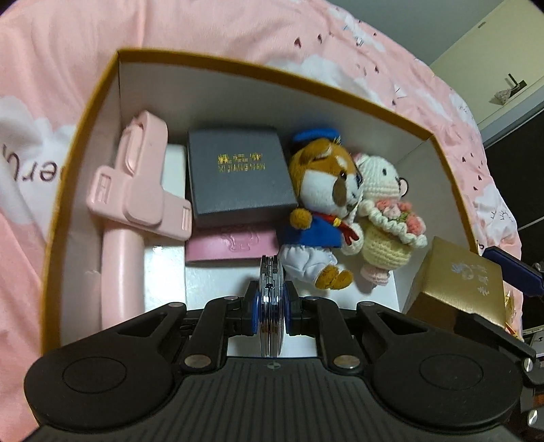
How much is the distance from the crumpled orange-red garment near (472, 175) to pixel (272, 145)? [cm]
Not found.
From this vantage point, how far off is the box near (237, 68)? [cm]
13.9 cm.
How far does pixel (357, 128) lie from the point of view of this shot? [cm]
20.4 cm.
